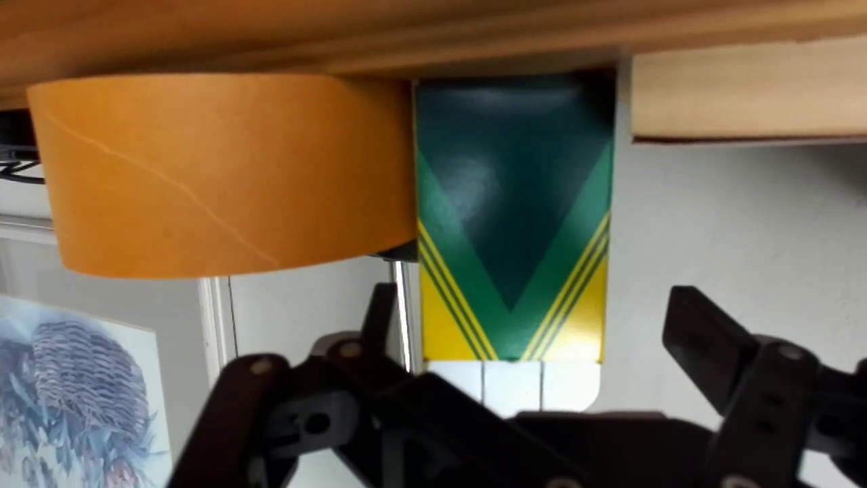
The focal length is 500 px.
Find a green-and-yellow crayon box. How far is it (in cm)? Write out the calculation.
Pixel: (511, 224)
Opposite edges: (417, 216), (609, 216)
Apparent size = 609 - 417 = 192 px
True size: about 5.5 cm
Distance from the camera = focal length * true size / apparent size = 500 * 5.5 / 192 = 14.3 cm
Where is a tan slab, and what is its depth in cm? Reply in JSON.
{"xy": [751, 95], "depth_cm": 10.2}
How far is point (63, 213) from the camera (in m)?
0.131
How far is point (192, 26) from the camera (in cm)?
12.2
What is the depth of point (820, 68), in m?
0.096
